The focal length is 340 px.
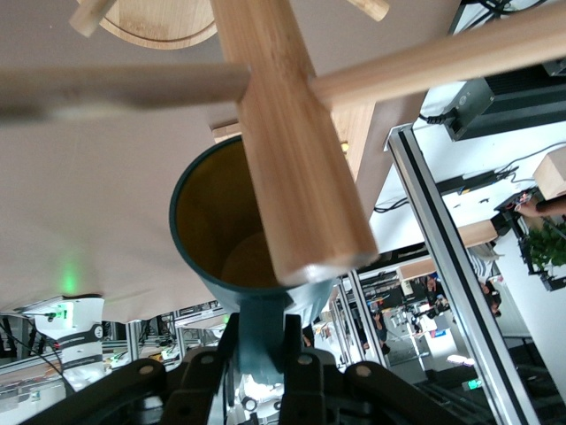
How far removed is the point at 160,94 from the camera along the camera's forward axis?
0.074 meters

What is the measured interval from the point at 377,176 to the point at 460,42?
74.6 cm

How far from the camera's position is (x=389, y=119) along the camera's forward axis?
1.890 ft

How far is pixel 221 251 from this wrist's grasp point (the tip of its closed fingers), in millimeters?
58

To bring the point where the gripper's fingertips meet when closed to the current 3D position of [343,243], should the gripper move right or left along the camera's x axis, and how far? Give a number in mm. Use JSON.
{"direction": "right", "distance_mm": 23}

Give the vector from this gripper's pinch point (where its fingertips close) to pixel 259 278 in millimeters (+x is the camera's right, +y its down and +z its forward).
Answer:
(-4, -27, 28)

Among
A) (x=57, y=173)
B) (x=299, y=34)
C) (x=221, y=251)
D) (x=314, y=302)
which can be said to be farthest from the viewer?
(x=57, y=173)

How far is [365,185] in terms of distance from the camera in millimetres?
824

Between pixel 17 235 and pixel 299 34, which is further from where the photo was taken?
pixel 17 235

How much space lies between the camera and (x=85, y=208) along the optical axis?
0.597 meters

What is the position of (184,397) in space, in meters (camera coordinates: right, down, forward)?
(-0.027, 0.048, 0.091)

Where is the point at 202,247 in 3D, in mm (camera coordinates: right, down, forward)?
(-41, 15, 170)

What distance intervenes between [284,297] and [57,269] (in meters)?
0.898

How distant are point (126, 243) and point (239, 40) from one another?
31.04 inches

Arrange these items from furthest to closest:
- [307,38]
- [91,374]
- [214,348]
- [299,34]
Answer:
[91,374]
[307,38]
[214,348]
[299,34]

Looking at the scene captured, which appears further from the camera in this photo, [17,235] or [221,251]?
[17,235]

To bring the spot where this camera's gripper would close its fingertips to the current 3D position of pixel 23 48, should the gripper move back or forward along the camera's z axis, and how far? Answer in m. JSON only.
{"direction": "forward", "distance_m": 0.145}

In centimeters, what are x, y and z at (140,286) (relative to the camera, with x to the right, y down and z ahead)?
(-49.5, 23.8, 116.1)

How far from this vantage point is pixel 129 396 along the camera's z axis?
3.88 inches

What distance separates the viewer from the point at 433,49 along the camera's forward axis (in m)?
0.069

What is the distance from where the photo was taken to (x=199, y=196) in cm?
16.5

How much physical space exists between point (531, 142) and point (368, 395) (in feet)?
3.258

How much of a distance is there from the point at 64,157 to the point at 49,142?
3.2 cm

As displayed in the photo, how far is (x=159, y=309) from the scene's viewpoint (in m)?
1.616

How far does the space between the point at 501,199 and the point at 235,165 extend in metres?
1.472

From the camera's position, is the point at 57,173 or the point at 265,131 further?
the point at 57,173

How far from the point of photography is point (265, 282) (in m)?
0.191
